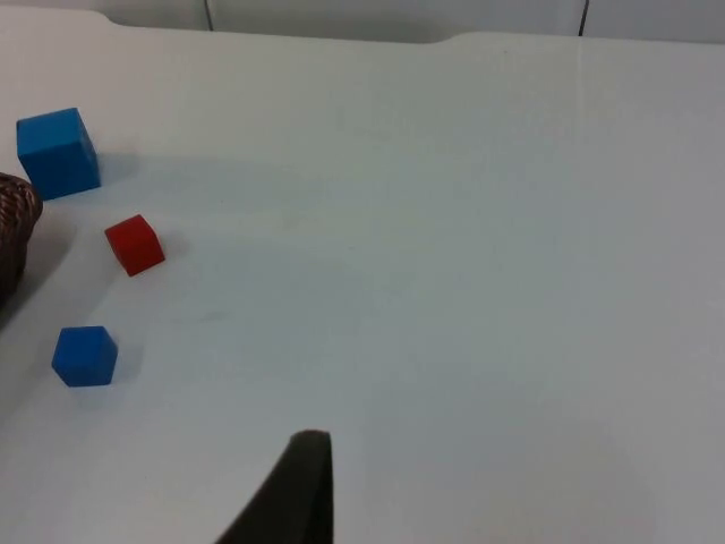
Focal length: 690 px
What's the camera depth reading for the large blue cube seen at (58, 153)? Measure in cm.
About 55.4 cm
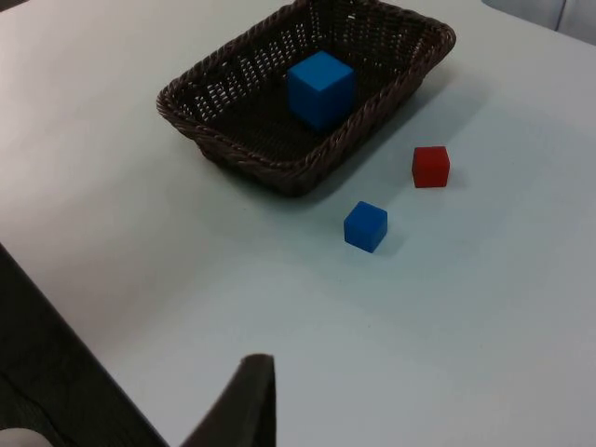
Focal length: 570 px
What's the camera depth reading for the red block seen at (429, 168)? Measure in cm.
About 53.6 cm
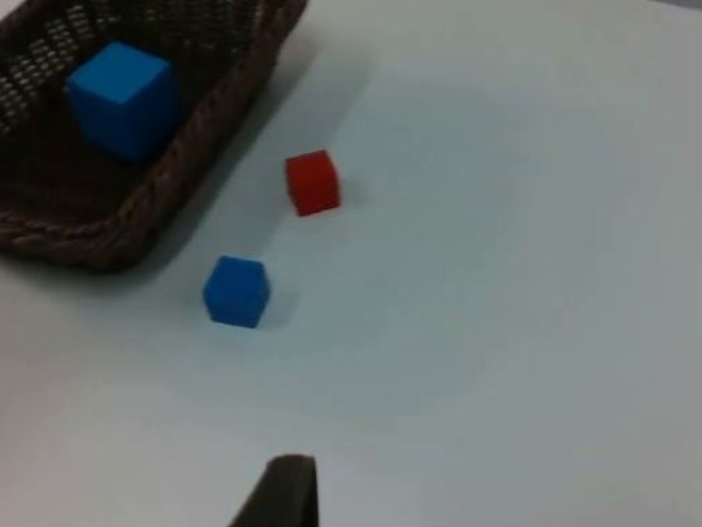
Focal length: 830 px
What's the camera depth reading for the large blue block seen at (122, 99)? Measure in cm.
About 53.9 cm
